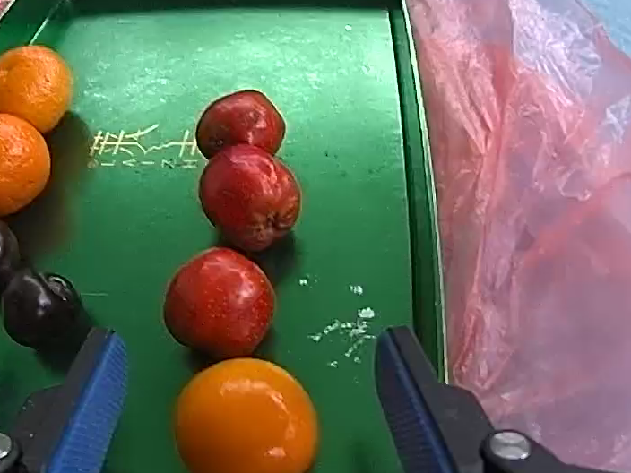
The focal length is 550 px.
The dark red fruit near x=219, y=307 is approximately 3 centimetres in width.
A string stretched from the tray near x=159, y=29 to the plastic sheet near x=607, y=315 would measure 26 centimetres.
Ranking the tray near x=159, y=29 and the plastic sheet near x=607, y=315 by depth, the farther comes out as the tray.
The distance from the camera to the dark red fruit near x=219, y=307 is 16 centimetres.
